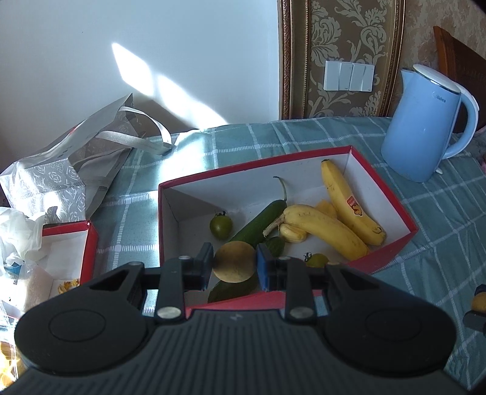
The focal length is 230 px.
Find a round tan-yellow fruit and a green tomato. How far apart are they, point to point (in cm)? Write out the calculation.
Round tan-yellow fruit: pixel (234, 262), depth: about 13.4 cm
Green tomato: pixel (221, 225), depth: about 32.4 cm
Difference in the image plane: about 2.0 cm
Depth difference = 32.4 - 13.4 = 19.0 cm
Distance = sqrt(difference in the image plane^2 + depth difference^2) = sqrt(2.0^2 + 19.0^2) = 19.1 cm
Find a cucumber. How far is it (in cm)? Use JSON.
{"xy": [258, 226], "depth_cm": 31.1}
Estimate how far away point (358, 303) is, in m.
0.058
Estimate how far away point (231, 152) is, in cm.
47.3
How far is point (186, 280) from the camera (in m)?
0.097
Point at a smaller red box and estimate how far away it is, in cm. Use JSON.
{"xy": [68, 252], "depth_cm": 32.4}
